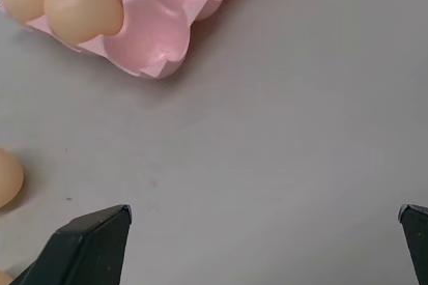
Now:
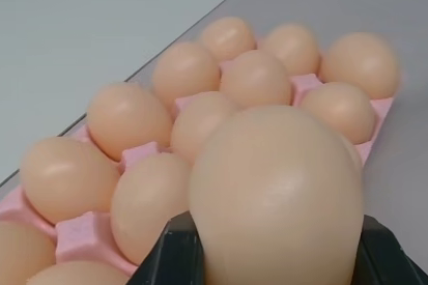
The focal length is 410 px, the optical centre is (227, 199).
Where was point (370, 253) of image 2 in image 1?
on the gripper
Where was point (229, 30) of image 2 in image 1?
out of view
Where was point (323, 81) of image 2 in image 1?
out of view
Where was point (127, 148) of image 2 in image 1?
out of view
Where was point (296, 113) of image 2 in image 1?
out of view
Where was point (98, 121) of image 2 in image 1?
out of view
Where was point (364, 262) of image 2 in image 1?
on the gripper
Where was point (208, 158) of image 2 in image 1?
out of view
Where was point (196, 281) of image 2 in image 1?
on the gripper
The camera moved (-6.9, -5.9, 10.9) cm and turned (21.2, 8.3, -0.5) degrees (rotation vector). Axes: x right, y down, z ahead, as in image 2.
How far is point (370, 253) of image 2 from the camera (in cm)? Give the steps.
Match in image 1: it moves with the camera, so can't triangulate
Depth ~ 7.5 cm
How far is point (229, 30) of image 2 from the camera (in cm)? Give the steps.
Match in image 1: out of view, so can't triangulate
Depth ~ 25.1 cm
